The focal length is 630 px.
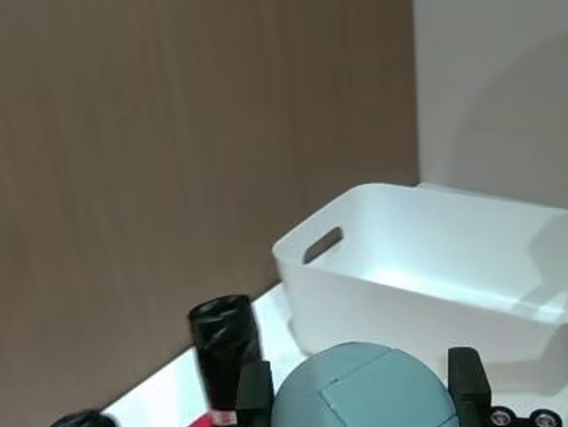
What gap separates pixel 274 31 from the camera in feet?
2.24

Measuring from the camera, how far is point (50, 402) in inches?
22.35

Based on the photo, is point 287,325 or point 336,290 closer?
point 336,290

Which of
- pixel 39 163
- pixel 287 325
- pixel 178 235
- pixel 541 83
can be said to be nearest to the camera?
pixel 39 163

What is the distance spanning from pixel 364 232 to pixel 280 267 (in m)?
0.17

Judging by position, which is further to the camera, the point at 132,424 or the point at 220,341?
the point at 132,424

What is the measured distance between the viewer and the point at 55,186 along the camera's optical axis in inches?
20.91

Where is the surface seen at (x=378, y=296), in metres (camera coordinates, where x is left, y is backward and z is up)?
(-0.081, -0.536, -0.070)

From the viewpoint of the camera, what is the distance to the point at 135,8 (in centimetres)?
55.3

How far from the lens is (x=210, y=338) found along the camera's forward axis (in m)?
0.42

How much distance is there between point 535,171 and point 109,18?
603 mm

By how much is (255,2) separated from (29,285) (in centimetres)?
35.2

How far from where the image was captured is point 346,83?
0.80 metres

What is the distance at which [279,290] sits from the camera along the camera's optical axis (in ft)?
2.47

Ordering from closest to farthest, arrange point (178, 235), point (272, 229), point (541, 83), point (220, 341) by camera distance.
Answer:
point (220, 341), point (178, 235), point (272, 229), point (541, 83)

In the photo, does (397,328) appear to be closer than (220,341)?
No

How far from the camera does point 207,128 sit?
0.64 m

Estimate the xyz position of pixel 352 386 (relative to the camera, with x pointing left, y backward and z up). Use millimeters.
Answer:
(-19, -176, -47)

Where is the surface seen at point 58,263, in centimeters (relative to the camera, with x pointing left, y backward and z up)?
(18.7, -54.6, -4.1)

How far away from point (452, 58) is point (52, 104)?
0.57 m

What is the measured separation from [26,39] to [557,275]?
53.3 cm

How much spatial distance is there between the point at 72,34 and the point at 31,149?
99 mm

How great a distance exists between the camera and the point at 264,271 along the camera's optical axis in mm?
749
